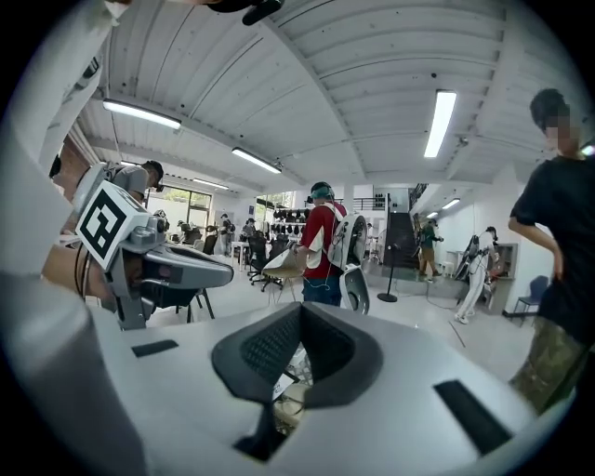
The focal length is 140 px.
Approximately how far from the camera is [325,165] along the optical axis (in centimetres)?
322.6

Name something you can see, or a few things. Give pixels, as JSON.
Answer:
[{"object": "case", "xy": [291, 401]}]

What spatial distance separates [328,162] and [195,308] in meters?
3.731

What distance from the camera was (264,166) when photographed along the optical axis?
2753 mm

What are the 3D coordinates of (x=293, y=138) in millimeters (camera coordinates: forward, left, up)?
(2269, 175, 1774)

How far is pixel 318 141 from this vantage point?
2.287m

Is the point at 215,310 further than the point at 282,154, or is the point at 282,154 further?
the point at 282,154

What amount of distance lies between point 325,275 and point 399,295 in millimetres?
2574

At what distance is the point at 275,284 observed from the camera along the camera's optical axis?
283.8 centimetres

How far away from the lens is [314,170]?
3.559 metres

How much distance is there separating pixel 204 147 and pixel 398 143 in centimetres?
390.5

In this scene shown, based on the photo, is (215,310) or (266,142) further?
(266,142)

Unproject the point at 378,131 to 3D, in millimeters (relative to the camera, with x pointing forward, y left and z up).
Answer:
(1738, -1198, 1636)

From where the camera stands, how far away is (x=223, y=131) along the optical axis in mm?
1996

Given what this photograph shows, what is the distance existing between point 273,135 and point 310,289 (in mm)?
2570

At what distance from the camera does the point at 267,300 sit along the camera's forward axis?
212.4 cm

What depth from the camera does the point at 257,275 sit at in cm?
314.2

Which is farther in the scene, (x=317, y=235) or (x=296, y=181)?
(x=296, y=181)
